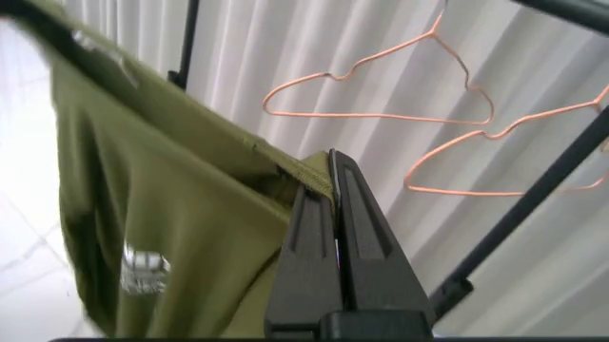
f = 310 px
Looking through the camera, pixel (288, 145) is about 137.1 centimetres away.
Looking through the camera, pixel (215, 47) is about 142.4 centimetres away.
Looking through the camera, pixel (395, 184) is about 115.6 centimetres away.
